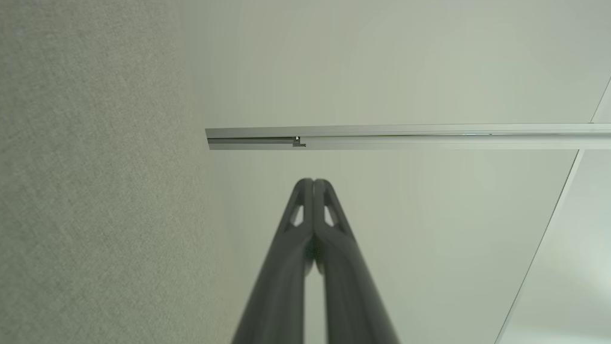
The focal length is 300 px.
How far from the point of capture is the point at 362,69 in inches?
26.22

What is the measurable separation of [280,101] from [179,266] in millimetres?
478

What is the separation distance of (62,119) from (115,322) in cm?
15.2

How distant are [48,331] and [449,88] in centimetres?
76.6

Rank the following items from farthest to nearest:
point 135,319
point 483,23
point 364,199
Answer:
1. point 364,199
2. point 483,23
3. point 135,319

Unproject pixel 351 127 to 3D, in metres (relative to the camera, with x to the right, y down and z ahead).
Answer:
(0.116, -0.111, 0.730)

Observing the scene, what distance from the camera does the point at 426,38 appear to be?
0.63 meters

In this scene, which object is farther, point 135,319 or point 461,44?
point 461,44

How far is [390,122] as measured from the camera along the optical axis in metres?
0.72

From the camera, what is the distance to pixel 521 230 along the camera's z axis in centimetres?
86.8

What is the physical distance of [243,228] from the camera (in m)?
0.90

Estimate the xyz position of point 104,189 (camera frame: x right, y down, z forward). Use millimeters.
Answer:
(-147, 13, 220)

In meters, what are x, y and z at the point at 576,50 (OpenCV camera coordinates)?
(0.630, -0.283, 0.625)

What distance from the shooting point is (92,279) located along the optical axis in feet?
0.68

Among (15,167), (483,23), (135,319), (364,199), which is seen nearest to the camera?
(15,167)

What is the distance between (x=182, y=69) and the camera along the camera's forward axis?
0.35m

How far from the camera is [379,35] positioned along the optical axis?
2.065 feet

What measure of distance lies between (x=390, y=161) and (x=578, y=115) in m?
0.49

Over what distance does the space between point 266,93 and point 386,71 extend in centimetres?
28.6

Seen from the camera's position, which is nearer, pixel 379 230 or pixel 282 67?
pixel 282 67

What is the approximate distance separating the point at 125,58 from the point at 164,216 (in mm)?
150

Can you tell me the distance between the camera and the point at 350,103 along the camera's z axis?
70.5 cm

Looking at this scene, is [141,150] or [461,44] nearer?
[141,150]
